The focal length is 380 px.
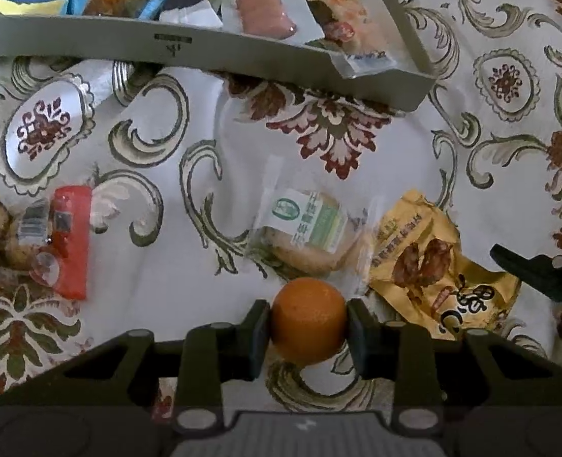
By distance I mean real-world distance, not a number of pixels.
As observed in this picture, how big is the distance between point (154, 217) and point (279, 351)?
9.7cm

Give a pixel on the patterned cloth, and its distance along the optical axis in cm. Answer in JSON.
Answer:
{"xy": [204, 130], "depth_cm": 21.1}

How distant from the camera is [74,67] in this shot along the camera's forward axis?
0.670 ft

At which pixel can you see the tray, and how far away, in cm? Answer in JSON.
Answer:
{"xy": [183, 43], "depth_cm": 20.5}

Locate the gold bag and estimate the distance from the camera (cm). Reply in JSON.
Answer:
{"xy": [432, 267], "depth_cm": 19.5}

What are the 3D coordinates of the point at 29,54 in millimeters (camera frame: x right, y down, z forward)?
(-177, -117, 197)

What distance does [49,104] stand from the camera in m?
0.191

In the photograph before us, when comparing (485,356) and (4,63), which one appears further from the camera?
(4,63)

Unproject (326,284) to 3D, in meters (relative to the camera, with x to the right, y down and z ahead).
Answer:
(0.018, 0.022, 0.145)

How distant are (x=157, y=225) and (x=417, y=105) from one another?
0.663 ft

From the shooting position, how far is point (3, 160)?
169mm

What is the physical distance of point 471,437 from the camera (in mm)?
51

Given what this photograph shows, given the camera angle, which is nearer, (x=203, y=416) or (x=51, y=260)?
(x=203, y=416)

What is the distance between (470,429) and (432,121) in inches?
10.11

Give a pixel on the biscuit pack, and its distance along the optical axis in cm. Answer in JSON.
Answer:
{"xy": [305, 237], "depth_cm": 20.2}

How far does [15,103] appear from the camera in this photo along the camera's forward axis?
20.0 centimetres

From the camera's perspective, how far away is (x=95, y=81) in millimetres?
209

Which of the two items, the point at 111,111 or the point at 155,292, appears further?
the point at 111,111

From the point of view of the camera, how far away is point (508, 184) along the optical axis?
0.248 m

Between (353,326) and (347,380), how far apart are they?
2.56 inches

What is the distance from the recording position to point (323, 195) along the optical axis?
211 millimetres
